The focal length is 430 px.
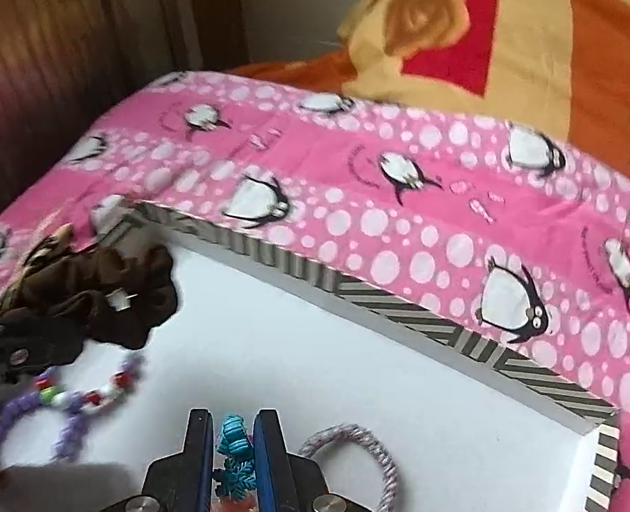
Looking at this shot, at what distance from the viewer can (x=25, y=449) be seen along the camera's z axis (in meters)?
0.180

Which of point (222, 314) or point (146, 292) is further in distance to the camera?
point (222, 314)

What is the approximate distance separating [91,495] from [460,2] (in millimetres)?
509

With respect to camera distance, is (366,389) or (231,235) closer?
(366,389)

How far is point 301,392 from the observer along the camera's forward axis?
219mm

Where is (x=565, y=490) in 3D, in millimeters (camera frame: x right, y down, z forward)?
(148, 119, 182)

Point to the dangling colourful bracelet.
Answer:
[238,465]

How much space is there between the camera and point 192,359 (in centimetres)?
22.9

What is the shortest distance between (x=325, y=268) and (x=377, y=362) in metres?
0.060

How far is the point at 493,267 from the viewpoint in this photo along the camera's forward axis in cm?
26.8

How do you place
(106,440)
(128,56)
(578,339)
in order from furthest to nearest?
1. (128,56)
2. (578,339)
3. (106,440)

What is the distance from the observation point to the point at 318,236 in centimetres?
29.1

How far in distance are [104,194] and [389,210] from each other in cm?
22.2

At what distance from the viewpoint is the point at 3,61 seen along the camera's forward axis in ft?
1.185

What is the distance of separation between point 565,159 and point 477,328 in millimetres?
171

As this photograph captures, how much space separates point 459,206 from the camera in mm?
299

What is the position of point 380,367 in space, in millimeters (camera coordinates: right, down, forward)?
(38, 61, 231)

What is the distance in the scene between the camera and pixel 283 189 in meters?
0.320
